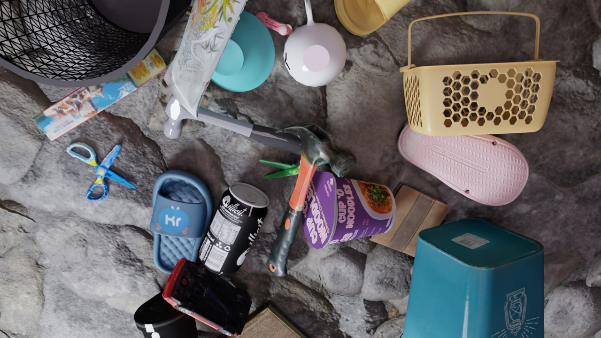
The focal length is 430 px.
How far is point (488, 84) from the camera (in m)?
0.540
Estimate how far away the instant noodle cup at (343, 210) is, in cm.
69.3
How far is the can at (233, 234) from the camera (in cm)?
73.0
